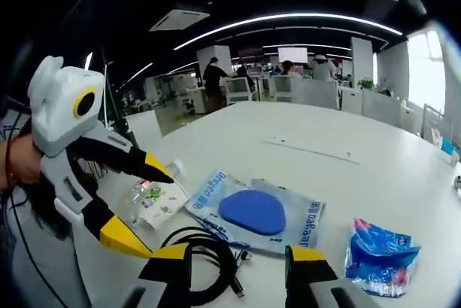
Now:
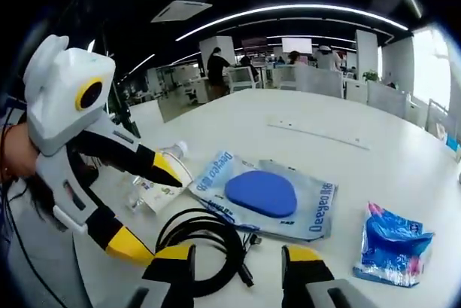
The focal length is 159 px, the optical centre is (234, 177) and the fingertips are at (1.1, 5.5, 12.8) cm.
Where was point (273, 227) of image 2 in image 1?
[263, 244]
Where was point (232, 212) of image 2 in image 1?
[226, 230]
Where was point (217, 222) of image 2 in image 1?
[212, 239]
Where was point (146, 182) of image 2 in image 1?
[145, 201]
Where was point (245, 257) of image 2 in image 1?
[237, 271]
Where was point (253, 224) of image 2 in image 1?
[244, 241]
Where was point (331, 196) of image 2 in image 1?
[318, 214]
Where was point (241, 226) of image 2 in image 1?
[233, 243]
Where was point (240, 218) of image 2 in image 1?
[232, 235]
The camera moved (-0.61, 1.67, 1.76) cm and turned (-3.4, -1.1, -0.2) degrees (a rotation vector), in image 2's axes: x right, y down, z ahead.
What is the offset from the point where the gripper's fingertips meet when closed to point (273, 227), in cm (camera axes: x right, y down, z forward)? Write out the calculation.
Same point in image 1: (263, 244)
Lens distortion: small
Corrected for the turn = (263, 244) rotated by (3.4, 1.1, 0.2) degrees = (265, 233)
Disparity in x = 265 - 273 = -8 px, too small to triangulate
Depth ≈ 18.2 cm
Right of the camera ≈ 4.6 cm
Down from the camera ≈ 6.1 cm
From the fingertips = (right, down, depth) - fingertips = (4.6, 6.1, 18.2) - (1.1, 5.5, 12.8) = (3.5, 0.6, 5.4) cm
If I closed now, would that point be between the fingertips? no
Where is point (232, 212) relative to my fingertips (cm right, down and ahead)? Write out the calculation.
Same point in image 1: (226, 230)
Lens distortion: small
Corrected for the turn = (226, 230) rotated by (3.4, 1.1, 0.2) degrees = (229, 220)
Disparity in y = 220 - 212 = 8 px, too small to triangulate
Depth ≈ 21.0 cm
Right of the camera = (x - centre x) × depth / focal length = (232 - 234) × 21.0 / 159 = -0.3 cm
Down from the camera = (y - centre y) × depth / focal length = (212 - 177) × 21.0 / 159 = 4.6 cm
From the fingertips = (right, down, depth) - fingertips = (-0.3, 4.6, 21.0) - (1.1, 5.5, 12.8) = (-1.4, -0.9, 8.2) cm
If I closed now, would that point be between the fingertips? no
